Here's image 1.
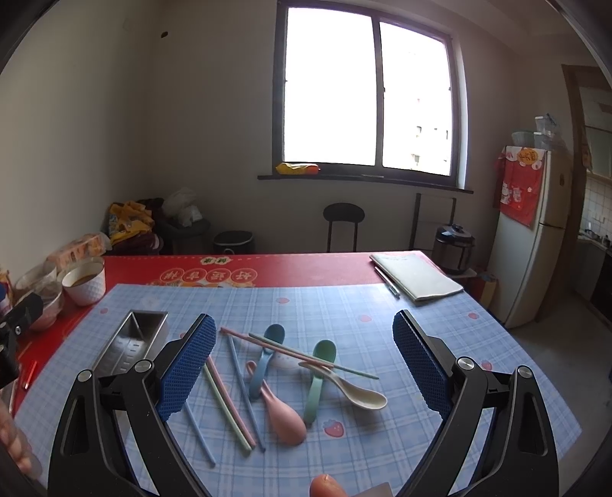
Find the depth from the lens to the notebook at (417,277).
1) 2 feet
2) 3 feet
1) 2 feet
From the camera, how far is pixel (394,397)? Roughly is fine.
1 foot
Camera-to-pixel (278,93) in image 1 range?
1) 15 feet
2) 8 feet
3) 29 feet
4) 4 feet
4) 4 feet
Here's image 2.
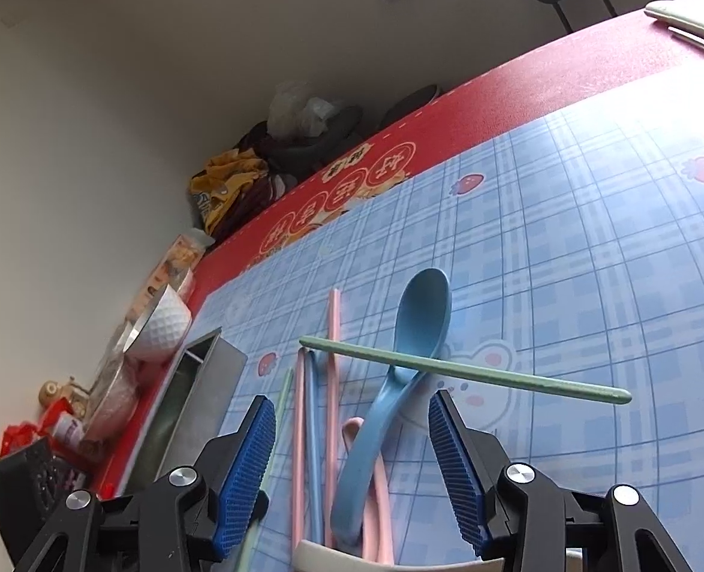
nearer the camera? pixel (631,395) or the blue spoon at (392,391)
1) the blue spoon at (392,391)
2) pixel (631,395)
2) pixel (631,395)
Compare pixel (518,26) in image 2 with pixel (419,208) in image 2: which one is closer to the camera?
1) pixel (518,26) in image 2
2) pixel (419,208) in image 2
2) pixel (419,208) in image 2
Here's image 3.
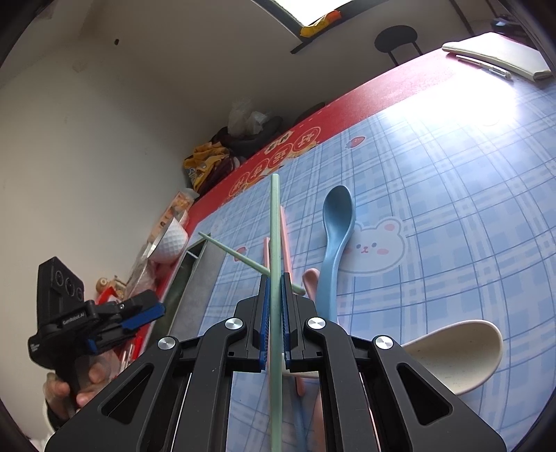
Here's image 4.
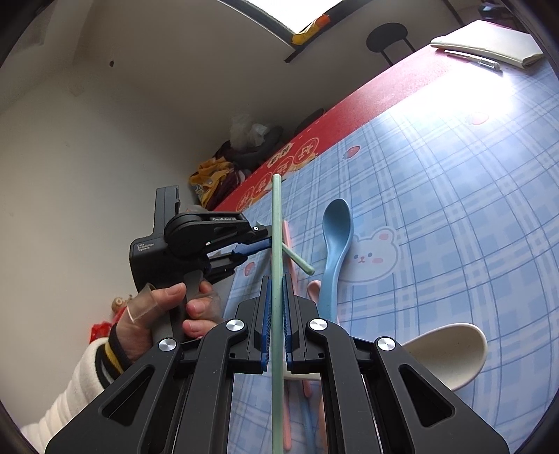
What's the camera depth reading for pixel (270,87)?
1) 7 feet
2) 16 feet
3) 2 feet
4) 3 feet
4) 3 feet
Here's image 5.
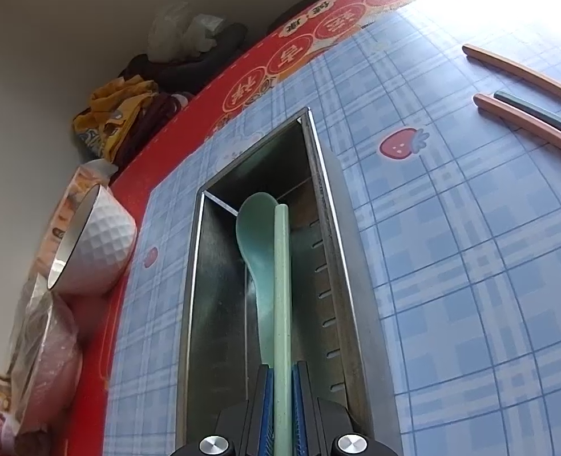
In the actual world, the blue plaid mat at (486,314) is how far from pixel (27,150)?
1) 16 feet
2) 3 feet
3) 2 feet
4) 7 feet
2) 3 feet
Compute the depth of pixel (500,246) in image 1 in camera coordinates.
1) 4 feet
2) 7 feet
1) 4 feet
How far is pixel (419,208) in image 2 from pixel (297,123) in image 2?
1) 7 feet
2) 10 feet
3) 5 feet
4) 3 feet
4) 3 feet
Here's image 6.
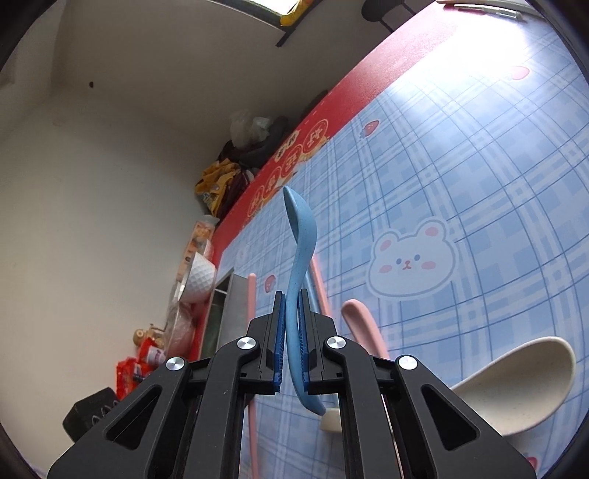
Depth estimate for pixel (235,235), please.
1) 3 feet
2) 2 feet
2) 2 feet
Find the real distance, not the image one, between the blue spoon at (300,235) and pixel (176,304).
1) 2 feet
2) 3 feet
1) 2 feet
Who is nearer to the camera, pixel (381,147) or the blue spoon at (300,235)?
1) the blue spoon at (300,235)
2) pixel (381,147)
1) the blue spoon at (300,235)
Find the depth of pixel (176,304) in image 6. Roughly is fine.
2 feet
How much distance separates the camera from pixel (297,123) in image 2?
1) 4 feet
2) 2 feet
1) 4 feet
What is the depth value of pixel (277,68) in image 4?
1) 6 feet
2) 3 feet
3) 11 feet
2) 3 feet
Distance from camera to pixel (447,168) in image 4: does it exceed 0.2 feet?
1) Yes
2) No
1) Yes
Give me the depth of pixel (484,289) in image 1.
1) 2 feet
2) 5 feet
2) 5 feet
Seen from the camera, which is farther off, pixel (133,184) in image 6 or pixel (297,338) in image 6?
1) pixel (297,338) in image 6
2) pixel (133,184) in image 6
2) pixel (133,184) in image 6
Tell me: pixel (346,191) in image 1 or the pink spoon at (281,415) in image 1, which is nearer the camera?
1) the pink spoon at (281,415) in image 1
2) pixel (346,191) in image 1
1) the pink spoon at (281,415) in image 1
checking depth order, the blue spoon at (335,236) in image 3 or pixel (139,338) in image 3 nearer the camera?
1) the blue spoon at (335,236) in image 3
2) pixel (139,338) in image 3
1) the blue spoon at (335,236) in image 3
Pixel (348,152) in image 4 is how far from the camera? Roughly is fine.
1 foot
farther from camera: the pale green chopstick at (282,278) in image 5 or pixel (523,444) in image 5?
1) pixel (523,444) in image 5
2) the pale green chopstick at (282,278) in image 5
2) the pale green chopstick at (282,278) in image 5
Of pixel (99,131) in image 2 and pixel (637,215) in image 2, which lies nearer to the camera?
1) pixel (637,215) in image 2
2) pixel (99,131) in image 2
1) pixel (637,215) in image 2
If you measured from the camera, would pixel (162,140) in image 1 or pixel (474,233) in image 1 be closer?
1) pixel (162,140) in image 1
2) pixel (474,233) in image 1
1) pixel (162,140) in image 1
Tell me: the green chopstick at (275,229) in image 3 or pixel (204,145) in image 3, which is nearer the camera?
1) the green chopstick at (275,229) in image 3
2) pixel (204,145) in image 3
1) the green chopstick at (275,229) in image 3
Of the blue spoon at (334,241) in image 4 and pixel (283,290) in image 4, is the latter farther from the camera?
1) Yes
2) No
2) No
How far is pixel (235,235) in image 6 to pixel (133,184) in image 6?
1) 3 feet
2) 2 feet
1) 3 feet
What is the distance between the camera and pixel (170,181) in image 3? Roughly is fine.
3 feet
